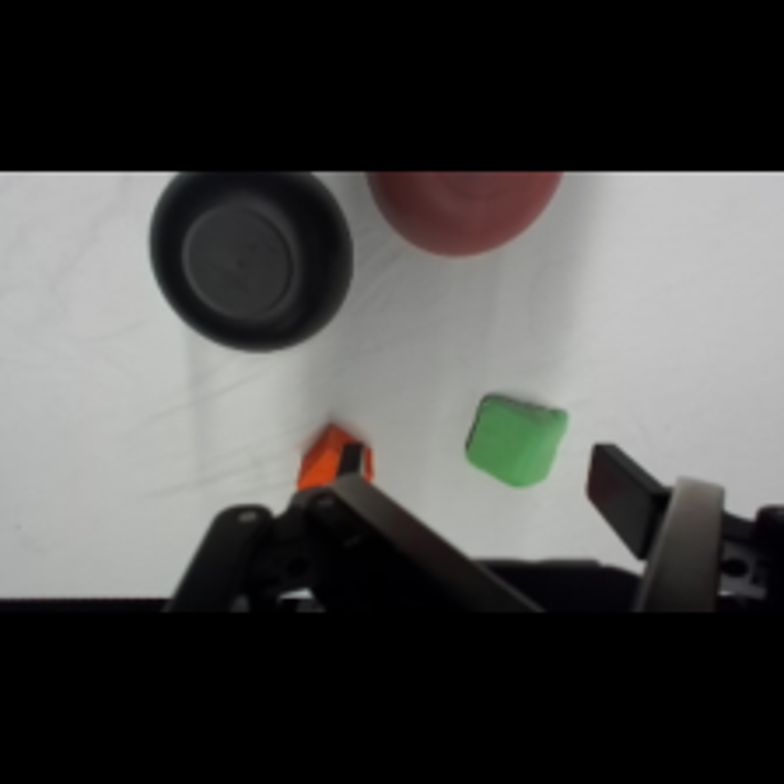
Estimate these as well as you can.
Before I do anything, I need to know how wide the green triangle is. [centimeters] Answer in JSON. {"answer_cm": 8.7}
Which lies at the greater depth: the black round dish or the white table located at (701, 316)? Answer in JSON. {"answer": "white table"}
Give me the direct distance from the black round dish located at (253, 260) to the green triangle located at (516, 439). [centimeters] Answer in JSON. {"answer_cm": 29.4}
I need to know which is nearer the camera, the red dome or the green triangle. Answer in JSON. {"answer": "red dome"}
